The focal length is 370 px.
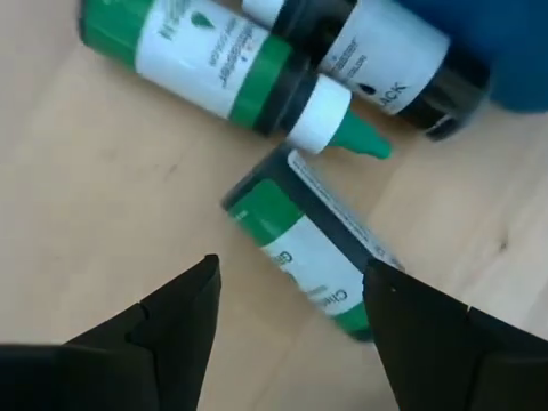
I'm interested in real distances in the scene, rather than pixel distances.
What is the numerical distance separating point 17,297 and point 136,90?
0.098 meters

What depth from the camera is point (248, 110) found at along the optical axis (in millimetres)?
131

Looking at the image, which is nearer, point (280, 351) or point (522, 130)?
point (280, 351)

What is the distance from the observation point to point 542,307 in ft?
0.623

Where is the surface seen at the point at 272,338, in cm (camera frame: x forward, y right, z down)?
(16.4, -0.1, 5.9)

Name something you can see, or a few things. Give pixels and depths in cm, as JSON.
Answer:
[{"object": "longer green bottle", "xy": [219, 59], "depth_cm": 12.5}, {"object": "short green-labelled bottle", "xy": [308, 254], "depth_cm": 13.2}]

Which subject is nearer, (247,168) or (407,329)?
(407,329)

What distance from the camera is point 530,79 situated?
0.487 feet

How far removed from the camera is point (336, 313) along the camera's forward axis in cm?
14.1

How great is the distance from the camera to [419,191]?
6.95 inches

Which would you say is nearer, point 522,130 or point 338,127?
point 338,127

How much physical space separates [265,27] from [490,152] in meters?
0.125

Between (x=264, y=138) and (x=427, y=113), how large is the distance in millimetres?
67

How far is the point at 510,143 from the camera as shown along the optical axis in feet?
0.609

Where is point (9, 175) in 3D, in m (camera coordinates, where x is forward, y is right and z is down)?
(0.143, -0.107, -0.012)

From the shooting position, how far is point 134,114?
0.498 feet

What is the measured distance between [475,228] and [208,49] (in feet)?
0.483

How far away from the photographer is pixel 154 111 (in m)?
0.153
